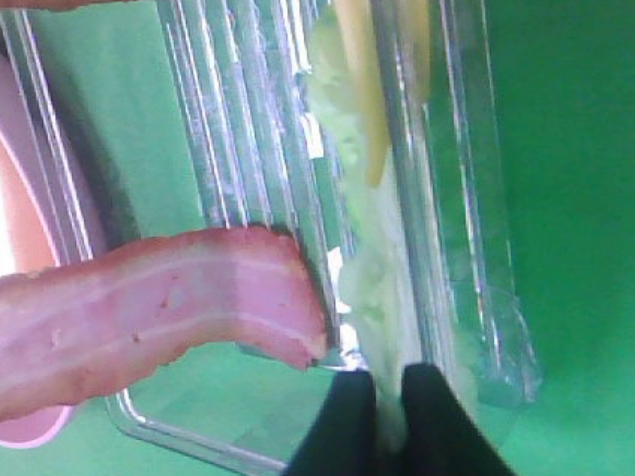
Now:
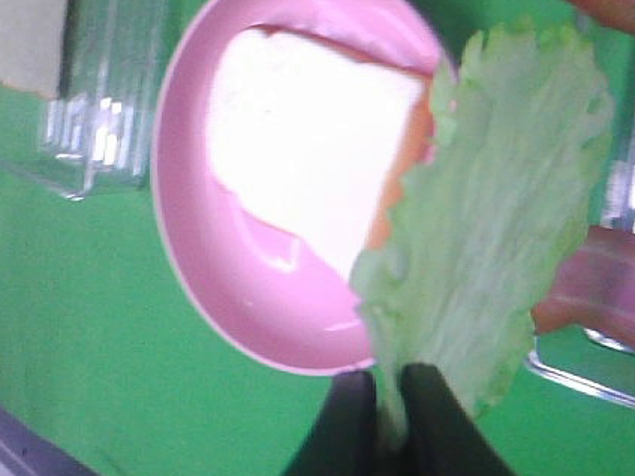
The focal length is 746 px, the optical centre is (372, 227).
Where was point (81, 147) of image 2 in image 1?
out of view
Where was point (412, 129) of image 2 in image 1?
[5, 161]
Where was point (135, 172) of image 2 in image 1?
out of view
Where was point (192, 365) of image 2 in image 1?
out of view
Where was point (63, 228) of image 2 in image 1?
out of view
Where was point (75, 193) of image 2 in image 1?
out of view
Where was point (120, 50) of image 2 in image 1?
out of view
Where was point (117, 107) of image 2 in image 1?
out of view
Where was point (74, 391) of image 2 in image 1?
out of view
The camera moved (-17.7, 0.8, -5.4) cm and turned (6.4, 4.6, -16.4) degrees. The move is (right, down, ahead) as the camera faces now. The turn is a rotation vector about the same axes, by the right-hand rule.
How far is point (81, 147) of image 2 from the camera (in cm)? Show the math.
In image 1: out of view, so can't triangulate
Depth ≈ 51.5 cm
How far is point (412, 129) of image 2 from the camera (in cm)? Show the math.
In image 1: (5, 161)
Lens distortion: small
Corrected for the turn = (5, 161) rotated by (-6.4, -4.6, 16.4) degrees = (-44, 130)
Parallax in x = -44 − 412 = -456 px
Pixels from centre = -44 − 372 = -416 px
Depth = (focal length × move right − pixels from centre × move ahead) / parallax = (746 × (-17.7) − (-416) × (-5.4)) / (-456) = (-13204.2 − 2246.4) / (-456) = -15450.6 / (-456) = 33.9 cm
